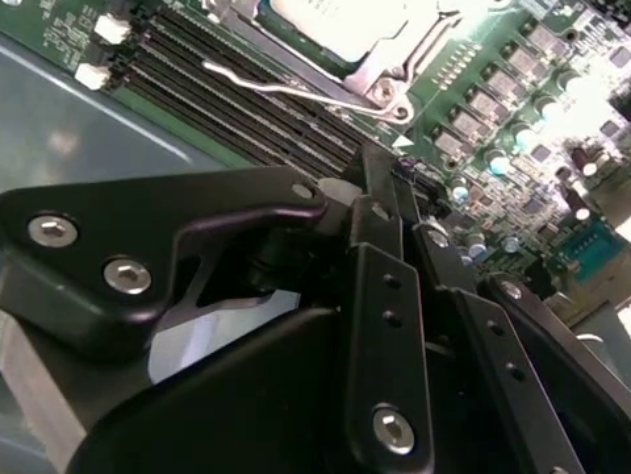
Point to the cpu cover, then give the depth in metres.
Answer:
[388,50], 0.186 metres

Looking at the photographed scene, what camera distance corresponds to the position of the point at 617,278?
0.22 meters

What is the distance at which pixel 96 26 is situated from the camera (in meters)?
0.18

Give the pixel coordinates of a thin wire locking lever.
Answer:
(295,90)

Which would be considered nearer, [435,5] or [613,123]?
[435,5]

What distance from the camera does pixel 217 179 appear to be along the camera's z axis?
0.10 metres

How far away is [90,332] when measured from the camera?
68 millimetres

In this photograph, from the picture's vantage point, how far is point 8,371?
2.94 inches

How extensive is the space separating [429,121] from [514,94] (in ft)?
0.11

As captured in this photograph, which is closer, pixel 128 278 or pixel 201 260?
pixel 128 278

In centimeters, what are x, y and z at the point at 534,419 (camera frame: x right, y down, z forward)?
(3.2, 2.6, 7.5)

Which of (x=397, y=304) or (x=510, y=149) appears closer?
(x=397, y=304)

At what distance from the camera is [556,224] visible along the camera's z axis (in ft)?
0.76

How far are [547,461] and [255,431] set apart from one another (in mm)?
38

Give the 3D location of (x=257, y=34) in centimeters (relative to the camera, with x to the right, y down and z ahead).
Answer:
(-2.2, -7.5, 19.1)

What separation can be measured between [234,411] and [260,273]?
4.4 centimetres

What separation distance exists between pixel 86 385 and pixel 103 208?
26 mm

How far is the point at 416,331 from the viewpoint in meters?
0.08

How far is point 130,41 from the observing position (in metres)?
0.18
